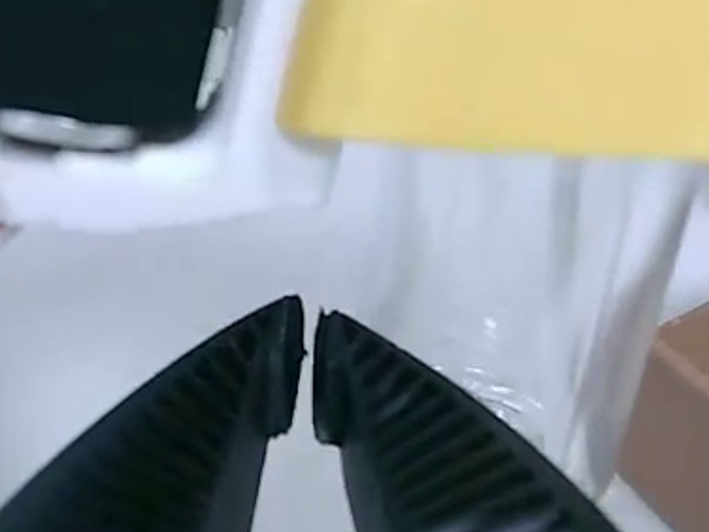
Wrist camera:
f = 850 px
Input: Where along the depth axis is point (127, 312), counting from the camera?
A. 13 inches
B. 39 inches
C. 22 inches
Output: A.
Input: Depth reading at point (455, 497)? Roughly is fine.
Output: 4 inches
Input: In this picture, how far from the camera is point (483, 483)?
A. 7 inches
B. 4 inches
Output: B.
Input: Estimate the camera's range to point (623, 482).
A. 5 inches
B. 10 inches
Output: B.
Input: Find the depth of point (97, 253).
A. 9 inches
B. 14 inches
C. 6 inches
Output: B.
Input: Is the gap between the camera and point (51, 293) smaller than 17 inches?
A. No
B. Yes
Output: B.
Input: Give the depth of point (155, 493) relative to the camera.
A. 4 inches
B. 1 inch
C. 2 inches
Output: A.
